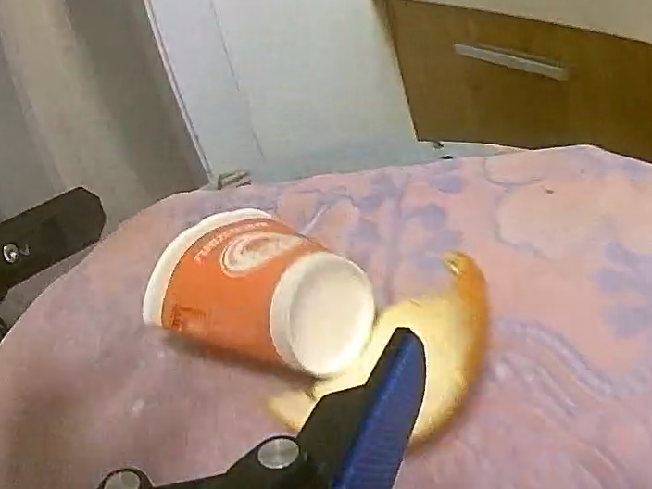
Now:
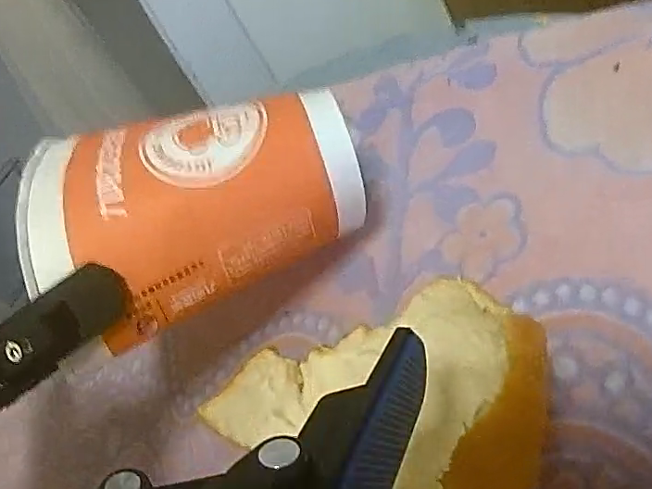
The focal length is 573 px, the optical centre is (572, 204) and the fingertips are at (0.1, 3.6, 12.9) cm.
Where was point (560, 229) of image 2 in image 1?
[502, 291]
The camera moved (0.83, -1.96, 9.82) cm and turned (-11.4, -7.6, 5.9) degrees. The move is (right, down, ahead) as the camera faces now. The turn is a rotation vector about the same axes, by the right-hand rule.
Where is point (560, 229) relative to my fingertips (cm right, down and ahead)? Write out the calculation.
Same point in image 1: (502, 291)
Lens distortion: small
With the camera's turn undone = (502, 291) rotated by (11.4, 7.6, -5.9) degrees = (582, 179)
Parallax in y = 179 - 229 = -50 px
Pixels from centre = 179 - 204 = -25 px
Depth = (focal length × move down - pixels from centre × move ahead) / parallax = (573 × (-1.96) - (-25) × 9.82) / (-50) = (-1123.08 - (-245.5)) / (-50) = -877.58 / (-50) = 17.6 cm
Right of the camera = (x - centre x) × depth / focal length = (560 - 572) × 17.6 / 573 = -0.4 cm
Down from the camera = (y - centre y) × depth / focal length = (229 - 204) × 17.6 / 573 = 0.8 cm
From the fingertips = (right, down, depth) - fingertips = (-0.4, 0.8, 17.6) - (0.1, 3.6, 12.9) = (-0.5, -2.8, 4.7) cm
Between the fingers? no
